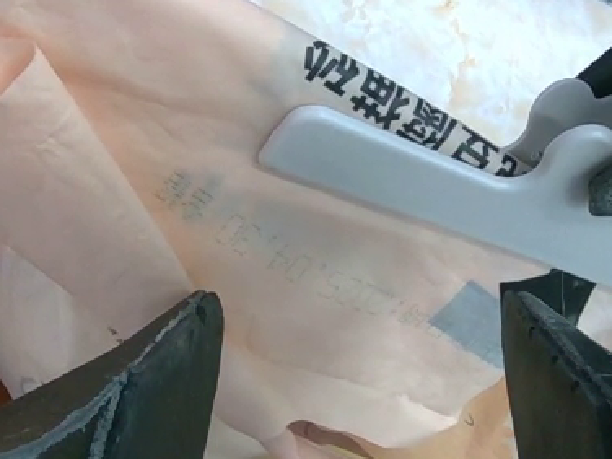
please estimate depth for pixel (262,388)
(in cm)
about 17.8 cm
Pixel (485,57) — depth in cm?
about 47.4 cm
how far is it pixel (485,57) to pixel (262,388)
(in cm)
about 36.1 cm
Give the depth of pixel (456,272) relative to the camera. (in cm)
about 16.9 cm
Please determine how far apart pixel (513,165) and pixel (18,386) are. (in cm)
about 16.0 cm
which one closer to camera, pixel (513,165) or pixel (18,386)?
pixel (513,165)
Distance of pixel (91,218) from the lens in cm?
about 13.0 cm
